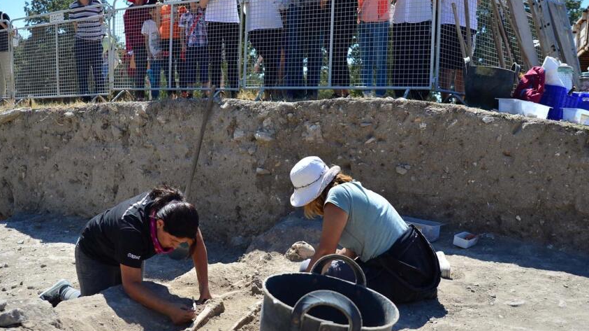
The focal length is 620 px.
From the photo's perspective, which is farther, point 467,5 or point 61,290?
point 467,5

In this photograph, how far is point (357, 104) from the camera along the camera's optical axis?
7.15 m

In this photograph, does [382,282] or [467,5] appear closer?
[382,282]

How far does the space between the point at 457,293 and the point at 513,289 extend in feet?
1.69

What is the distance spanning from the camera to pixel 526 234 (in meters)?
6.33

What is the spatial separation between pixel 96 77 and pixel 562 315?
302 inches

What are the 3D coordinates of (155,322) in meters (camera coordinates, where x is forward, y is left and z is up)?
(4.74, 1.05, -1.19)

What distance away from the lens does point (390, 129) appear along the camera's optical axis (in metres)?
6.95

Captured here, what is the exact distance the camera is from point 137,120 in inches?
345

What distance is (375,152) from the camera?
23.1 feet

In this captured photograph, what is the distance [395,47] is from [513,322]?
375 centimetres

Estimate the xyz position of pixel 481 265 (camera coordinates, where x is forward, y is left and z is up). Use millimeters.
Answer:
(5674, -1682, -897)

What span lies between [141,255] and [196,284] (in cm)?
118

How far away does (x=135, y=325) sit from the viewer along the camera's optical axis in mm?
4577

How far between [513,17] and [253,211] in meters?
4.12

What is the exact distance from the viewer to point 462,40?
7.07 metres

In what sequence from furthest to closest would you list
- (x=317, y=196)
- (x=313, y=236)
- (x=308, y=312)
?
(x=313, y=236), (x=317, y=196), (x=308, y=312)

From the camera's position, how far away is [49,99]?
10.7 m

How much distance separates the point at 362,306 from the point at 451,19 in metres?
4.69

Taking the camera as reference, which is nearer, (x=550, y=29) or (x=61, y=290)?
(x=61, y=290)

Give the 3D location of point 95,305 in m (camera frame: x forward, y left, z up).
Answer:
(4.60, 1.47, -1.03)

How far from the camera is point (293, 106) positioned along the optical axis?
7.52 metres

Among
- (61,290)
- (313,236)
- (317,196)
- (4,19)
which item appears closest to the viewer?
(317,196)
